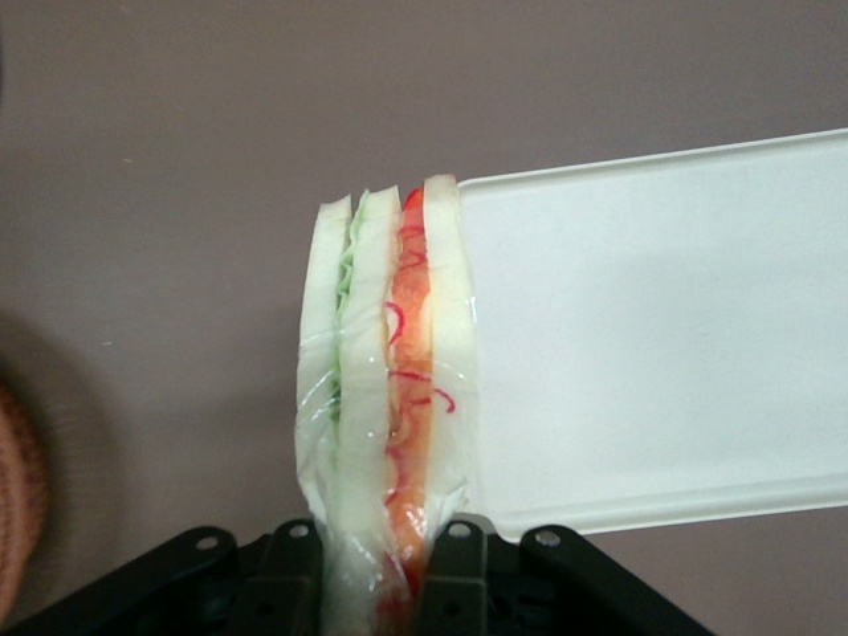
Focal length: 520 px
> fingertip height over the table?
The drop is 22.0cm.
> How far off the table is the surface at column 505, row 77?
Its height is 0.0cm.
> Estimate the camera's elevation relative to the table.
It's 38.1cm up.
